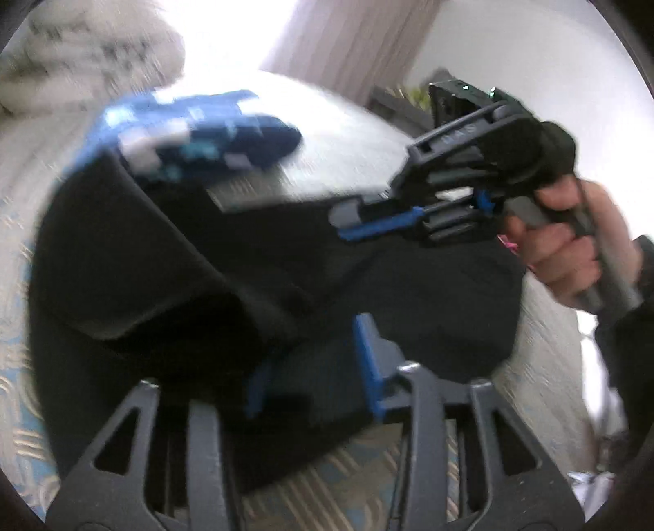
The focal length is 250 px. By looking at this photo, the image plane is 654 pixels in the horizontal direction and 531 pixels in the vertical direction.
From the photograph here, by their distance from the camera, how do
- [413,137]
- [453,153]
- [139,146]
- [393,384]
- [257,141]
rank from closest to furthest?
[393,384] → [453,153] → [139,146] → [257,141] → [413,137]

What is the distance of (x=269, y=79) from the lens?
1008 millimetres

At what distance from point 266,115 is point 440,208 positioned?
213 mm

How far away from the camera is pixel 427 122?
6.384ft

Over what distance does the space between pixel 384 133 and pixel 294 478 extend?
889 mm

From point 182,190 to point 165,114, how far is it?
98 mm

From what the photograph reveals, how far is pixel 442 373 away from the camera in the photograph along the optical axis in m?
0.16

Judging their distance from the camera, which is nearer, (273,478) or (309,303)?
(273,478)

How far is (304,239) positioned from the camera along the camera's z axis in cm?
22.5

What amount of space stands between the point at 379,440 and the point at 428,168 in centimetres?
15.9

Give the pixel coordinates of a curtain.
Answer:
[348, 41]

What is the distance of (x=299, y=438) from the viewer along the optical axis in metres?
0.11

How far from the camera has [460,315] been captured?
21.4 centimetres

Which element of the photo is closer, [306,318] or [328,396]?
[328,396]

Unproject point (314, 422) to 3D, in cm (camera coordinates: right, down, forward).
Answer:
(0.0, 8.4, 11.5)

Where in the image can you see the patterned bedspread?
[16, 286]

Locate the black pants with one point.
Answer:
(229,270)

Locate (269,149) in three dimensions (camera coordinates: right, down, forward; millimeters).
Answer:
(-47, -119, 245)

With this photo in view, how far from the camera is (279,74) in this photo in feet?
5.82

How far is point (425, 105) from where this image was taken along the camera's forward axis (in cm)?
210.8
